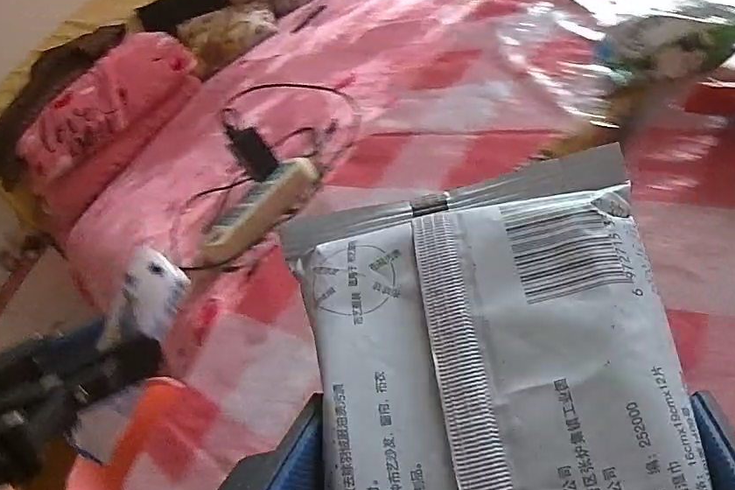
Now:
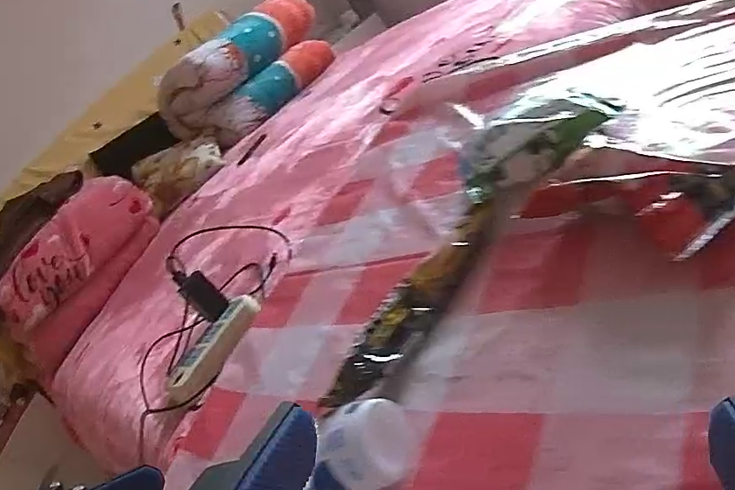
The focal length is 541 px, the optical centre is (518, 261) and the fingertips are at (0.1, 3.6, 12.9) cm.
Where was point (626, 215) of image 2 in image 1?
out of view
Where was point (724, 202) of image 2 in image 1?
out of view
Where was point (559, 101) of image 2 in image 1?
[712, 6]
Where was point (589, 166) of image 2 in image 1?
out of view
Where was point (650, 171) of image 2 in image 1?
out of view
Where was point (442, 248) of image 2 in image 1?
[581, 126]
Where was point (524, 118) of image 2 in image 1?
[680, 14]
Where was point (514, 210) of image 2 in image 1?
[671, 101]
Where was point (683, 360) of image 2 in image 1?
out of view
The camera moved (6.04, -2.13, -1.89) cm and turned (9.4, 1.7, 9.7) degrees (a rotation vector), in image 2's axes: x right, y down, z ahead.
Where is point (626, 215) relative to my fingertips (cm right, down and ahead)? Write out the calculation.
Same point in image 1: out of view, so can't triangulate
Depth by eye ≈ 26.4 cm
Right of the camera = (x - centre x) * depth / focal length = (626 - 518) * 26.4 / 541 = 5.3 cm
Down from the camera = (y - centre y) * depth / focal length = (215 - 261) * 26.4 / 541 = -2.2 cm
From the fingertips = (right, down, depth) - fingertips = (5.3, -2.2, 26.4) - (0.1, 3.6, 12.9) = (5.2, -5.8, 13.5) cm
Between the fingers? no
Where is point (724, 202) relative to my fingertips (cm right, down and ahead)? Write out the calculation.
Same point in image 1: out of view, so can't triangulate
Depth by eye ≈ 22.0 cm
Right of the camera ≈ 8.9 cm
Down from the camera ≈ -2.5 cm
From the fingertips = (right, down, depth) - fingertips = (8.9, -2.5, 22.0) - (0.1, 3.6, 12.9) = (8.8, -6.1, 9.1) cm
Between the fingers? no
